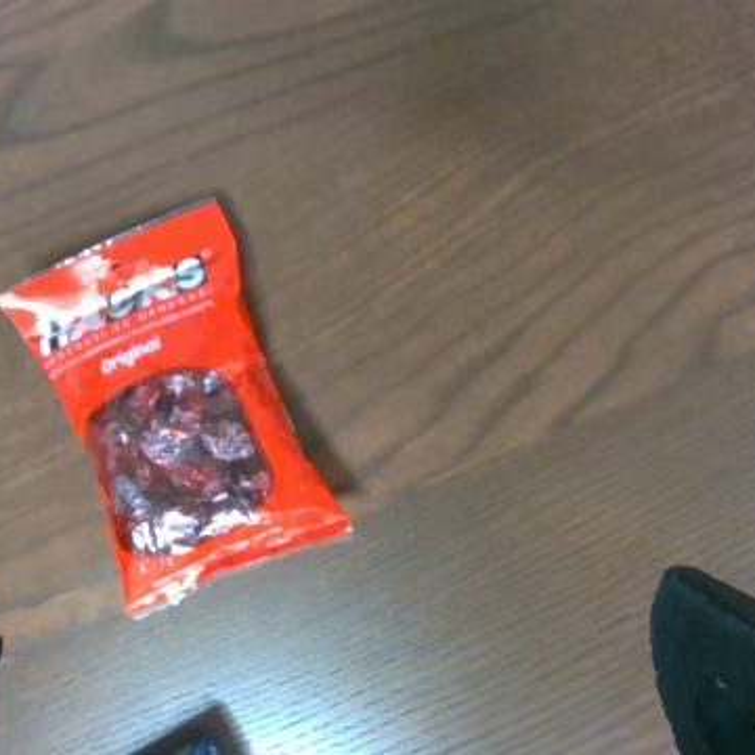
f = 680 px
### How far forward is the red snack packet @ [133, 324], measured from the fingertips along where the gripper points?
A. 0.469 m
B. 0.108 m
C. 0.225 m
C. 0.225 m

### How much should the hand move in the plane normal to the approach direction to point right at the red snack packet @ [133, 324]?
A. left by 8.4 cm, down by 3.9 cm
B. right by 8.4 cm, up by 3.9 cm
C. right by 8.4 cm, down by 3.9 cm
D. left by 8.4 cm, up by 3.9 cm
A. left by 8.4 cm, down by 3.9 cm

